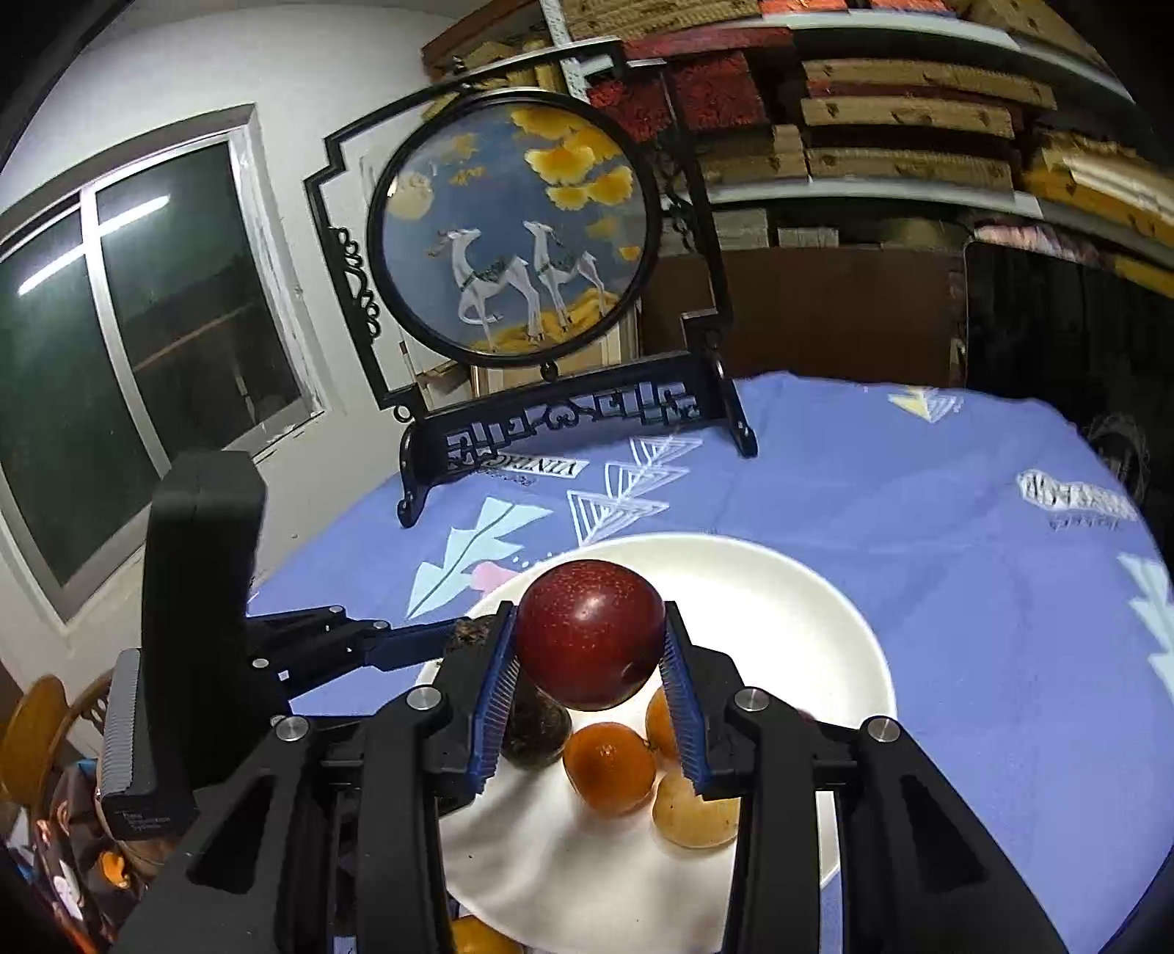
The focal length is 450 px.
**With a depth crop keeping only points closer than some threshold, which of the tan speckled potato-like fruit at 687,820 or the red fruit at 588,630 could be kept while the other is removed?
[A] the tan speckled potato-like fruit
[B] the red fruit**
[B]

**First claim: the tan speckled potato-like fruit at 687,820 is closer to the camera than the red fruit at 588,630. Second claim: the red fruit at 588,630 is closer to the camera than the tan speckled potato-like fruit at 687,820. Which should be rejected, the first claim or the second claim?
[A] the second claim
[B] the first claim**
[B]

